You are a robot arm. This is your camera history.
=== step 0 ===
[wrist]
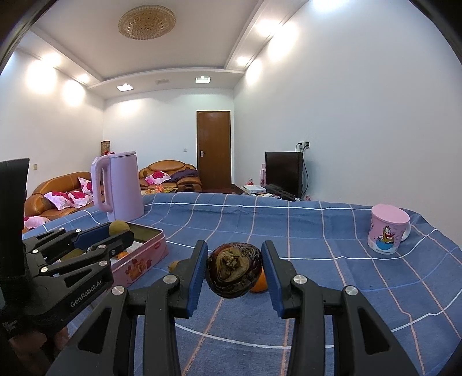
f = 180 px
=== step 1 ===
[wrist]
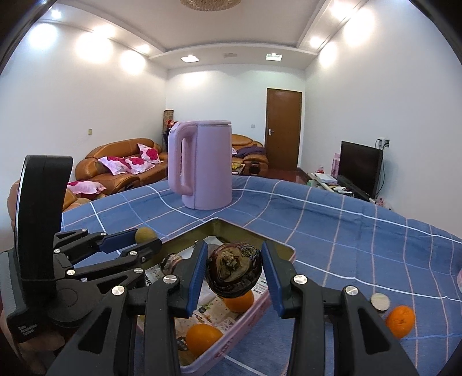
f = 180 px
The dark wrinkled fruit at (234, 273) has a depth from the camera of 10 centimetres.
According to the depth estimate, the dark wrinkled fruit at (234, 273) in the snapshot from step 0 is 10 centimetres from the camera.
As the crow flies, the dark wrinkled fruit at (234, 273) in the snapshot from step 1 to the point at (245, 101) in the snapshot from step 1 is 437 centimetres.
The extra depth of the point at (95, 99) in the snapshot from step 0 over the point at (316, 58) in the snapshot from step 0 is 170 centimetres.
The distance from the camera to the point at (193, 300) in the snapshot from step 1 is 7 centimetres.
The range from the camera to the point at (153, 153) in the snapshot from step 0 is 395 centimetres.
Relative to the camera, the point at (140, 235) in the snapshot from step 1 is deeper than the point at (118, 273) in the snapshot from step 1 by 6 centimetres.
